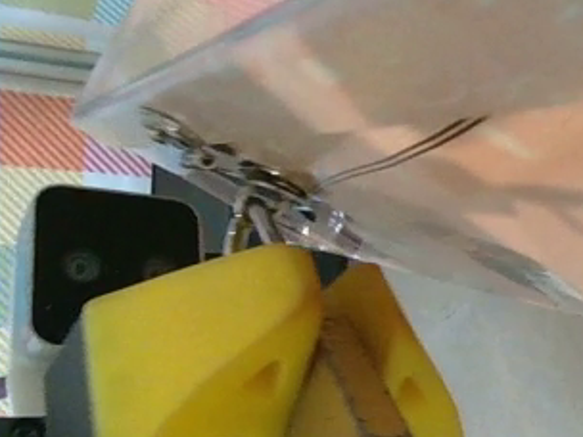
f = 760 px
The distance of the surface at column 348, row 365 from the small brass padlock at column 355, row 422 is about 1.1 centimeters.
Checking the surface at column 234, row 370 against the surface at column 507, row 416, the one with less depth is the surface at column 234, row 370.
Relative to the camera, the surface at column 4, row 238 sits at a depth of 83.4 centimeters.
The camera depth at the small brass padlock at column 355, row 422 is 9.4 centimeters.
The z-distance from the camera to the surface at column 557, row 403 is 24.1 centimeters.
The picture puts the surface at column 348, row 365 at a depth of 10.3 centimeters.
